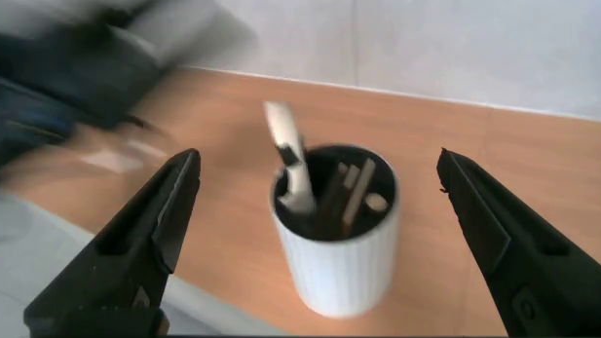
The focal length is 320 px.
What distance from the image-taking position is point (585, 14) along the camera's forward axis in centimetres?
51.3

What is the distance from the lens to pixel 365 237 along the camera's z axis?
32.1 cm

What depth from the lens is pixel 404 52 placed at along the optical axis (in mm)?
695

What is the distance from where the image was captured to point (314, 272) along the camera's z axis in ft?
1.20

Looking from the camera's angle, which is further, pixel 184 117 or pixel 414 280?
pixel 184 117

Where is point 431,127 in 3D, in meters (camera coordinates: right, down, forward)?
(0.293, -0.094, 0.716)

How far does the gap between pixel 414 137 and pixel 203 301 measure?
539 mm

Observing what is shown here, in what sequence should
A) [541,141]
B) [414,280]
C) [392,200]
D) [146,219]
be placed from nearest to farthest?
1. [146,219]
2. [392,200]
3. [414,280]
4. [541,141]

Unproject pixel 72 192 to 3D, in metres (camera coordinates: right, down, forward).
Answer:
(-0.558, 0.058, 0.769)

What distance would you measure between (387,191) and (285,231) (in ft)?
0.40

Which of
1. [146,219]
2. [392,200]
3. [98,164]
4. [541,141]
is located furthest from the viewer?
[98,164]

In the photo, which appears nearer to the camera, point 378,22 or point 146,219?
point 146,219

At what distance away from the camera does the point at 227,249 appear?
56.8 cm

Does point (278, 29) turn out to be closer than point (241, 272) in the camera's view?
No

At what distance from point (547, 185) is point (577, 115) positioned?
17.3 cm

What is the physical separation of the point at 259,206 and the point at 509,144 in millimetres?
524

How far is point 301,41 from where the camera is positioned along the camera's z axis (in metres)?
0.80

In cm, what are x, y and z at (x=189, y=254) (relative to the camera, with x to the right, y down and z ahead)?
(-20.0, 15.5, 57.2)

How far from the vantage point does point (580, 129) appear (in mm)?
619

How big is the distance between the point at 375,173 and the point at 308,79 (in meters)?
0.56

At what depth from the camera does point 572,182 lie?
56.0cm

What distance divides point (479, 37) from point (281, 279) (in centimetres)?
57.6

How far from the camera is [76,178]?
0.81 meters
